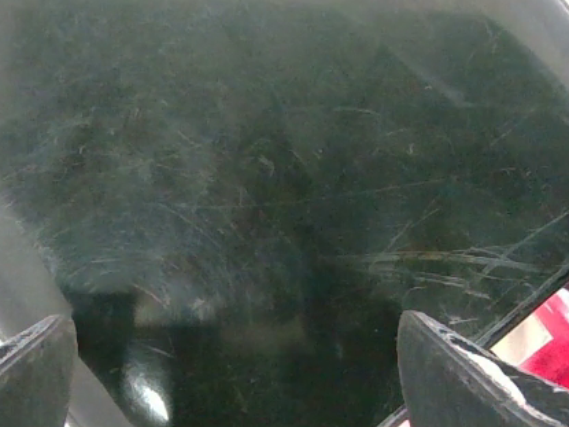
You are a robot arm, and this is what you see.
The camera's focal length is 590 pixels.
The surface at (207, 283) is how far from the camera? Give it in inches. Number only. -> 5.9
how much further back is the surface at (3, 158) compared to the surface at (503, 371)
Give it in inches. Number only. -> 1.9
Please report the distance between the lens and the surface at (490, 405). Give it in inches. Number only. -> 3.7
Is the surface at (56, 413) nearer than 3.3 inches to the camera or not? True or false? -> false
